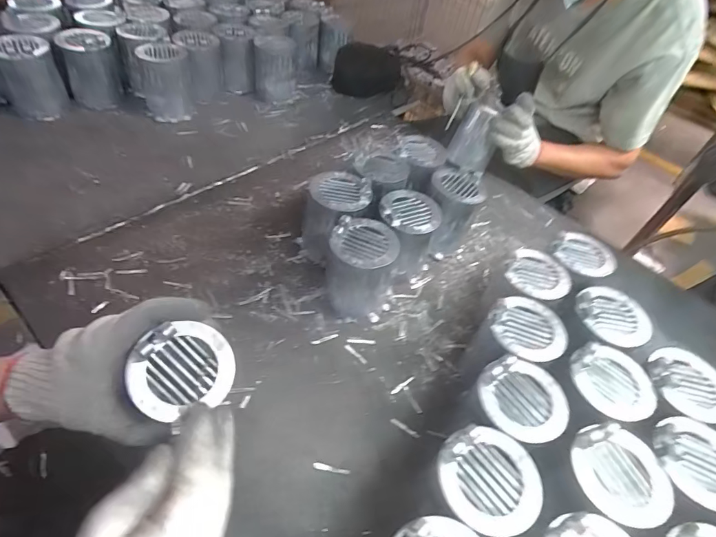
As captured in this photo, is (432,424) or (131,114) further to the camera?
(131,114)

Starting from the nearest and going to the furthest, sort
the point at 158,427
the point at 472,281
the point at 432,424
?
the point at 158,427 < the point at 432,424 < the point at 472,281

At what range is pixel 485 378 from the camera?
42.6 cm

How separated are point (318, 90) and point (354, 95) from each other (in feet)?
0.301

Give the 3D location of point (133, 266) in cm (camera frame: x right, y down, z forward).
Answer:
(-30.6, -0.3, 57.8)

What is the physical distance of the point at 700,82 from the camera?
1110 millimetres

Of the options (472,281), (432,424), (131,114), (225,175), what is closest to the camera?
(432,424)

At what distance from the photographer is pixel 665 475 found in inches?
15.19

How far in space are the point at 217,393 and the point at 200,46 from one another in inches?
30.63

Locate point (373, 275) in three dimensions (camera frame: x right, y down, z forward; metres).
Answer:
(0.019, 0.009, 0.526)

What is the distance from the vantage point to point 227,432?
1.180 ft

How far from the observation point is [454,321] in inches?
23.95

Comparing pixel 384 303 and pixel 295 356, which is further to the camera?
pixel 384 303

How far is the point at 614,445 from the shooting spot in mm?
401

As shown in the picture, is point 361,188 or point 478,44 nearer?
point 361,188

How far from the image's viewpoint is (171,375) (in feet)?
1.197

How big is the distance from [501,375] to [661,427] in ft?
0.519

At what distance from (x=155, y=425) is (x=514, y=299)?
40.3cm

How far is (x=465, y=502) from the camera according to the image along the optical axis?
0.353 m

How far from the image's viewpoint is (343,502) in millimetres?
434

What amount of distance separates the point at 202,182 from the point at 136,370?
451mm

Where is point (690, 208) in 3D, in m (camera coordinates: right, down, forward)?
(1.079, -0.196, 1.375)

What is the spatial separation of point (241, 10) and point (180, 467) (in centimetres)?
113.5
